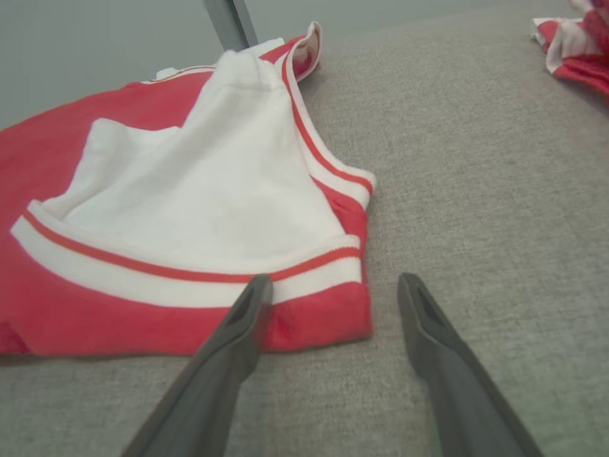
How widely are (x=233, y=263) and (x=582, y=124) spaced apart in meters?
0.157

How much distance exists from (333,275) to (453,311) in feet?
0.124

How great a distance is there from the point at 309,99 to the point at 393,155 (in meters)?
0.084

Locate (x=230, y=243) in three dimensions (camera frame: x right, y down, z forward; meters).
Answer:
(-0.027, 0.006, 0.116)

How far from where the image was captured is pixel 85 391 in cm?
10.6

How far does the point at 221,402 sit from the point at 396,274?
0.064 m

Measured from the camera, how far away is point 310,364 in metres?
0.092

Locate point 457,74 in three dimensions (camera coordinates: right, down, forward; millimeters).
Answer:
(88, -89, 182)

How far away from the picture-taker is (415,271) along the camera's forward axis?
101 millimetres

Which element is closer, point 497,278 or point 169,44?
point 497,278

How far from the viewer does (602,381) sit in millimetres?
70

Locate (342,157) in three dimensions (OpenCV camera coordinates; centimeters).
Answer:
(1.8, -3.4, 15.1)

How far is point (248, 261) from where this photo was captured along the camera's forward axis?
0.365 feet

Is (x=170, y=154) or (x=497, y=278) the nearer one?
(x=497, y=278)

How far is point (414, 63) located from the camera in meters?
0.207

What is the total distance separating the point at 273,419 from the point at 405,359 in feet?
0.134

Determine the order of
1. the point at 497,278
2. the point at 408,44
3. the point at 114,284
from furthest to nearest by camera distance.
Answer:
1. the point at 408,44
2. the point at 114,284
3. the point at 497,278

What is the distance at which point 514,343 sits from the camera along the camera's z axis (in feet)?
0.264

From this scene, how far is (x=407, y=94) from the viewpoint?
0.178 meters

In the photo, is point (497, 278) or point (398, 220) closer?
point (497, 278)

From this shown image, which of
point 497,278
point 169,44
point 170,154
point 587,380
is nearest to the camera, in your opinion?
point 587,380

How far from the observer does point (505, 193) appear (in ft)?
0.373

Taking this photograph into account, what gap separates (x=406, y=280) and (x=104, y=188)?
0.135 meters
